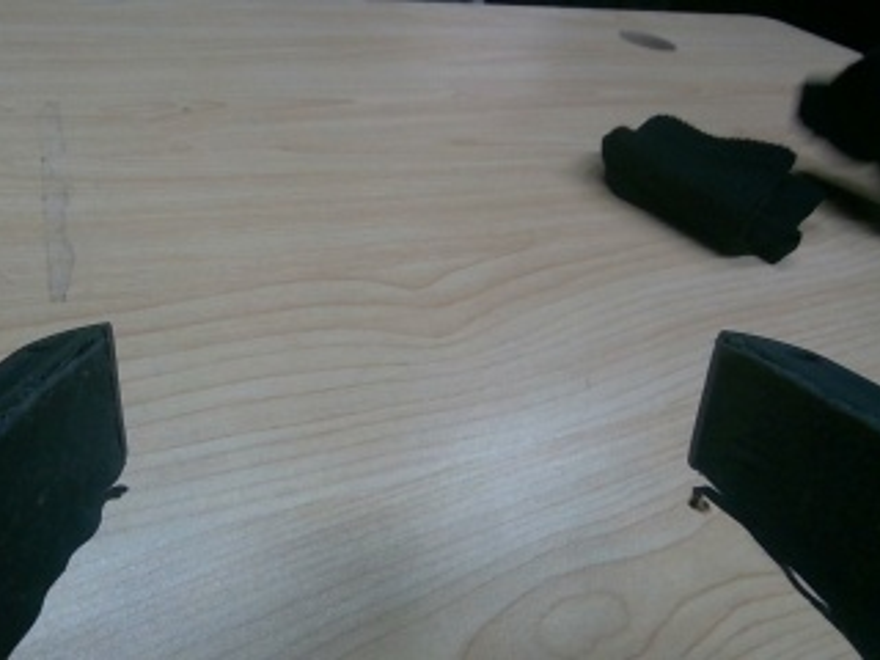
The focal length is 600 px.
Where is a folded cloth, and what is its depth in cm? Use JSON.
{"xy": [710, 177], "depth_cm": 26.3}
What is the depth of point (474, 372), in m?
0.192
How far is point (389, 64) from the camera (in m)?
0.387
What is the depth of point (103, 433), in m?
0.082
